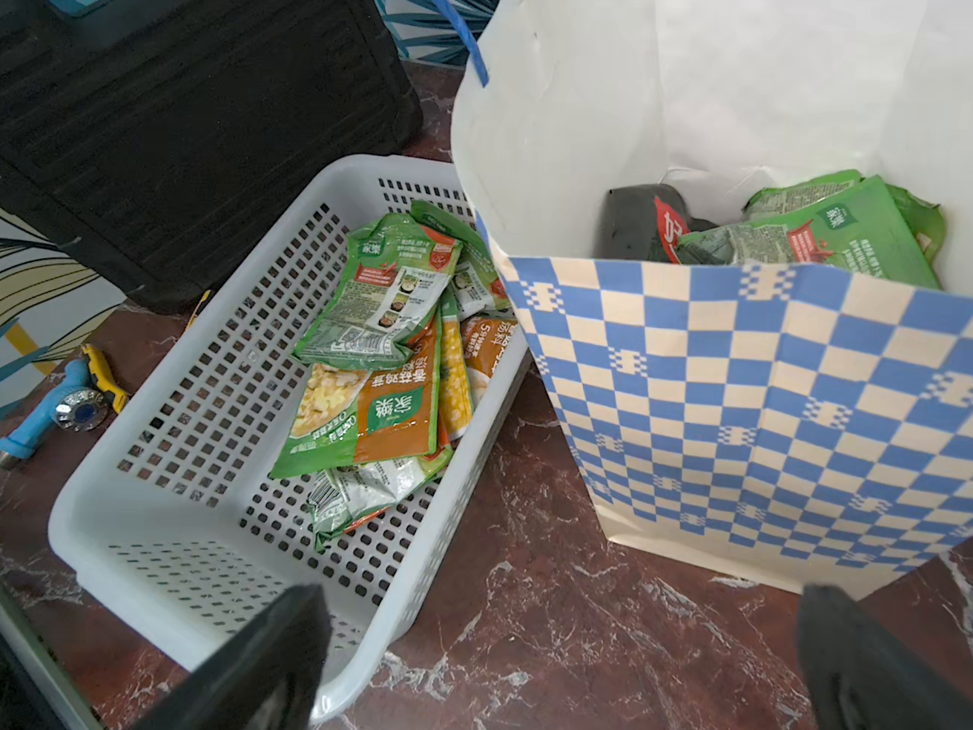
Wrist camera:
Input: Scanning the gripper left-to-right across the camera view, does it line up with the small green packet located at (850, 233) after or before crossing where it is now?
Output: After
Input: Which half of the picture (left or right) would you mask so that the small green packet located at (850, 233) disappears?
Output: Right
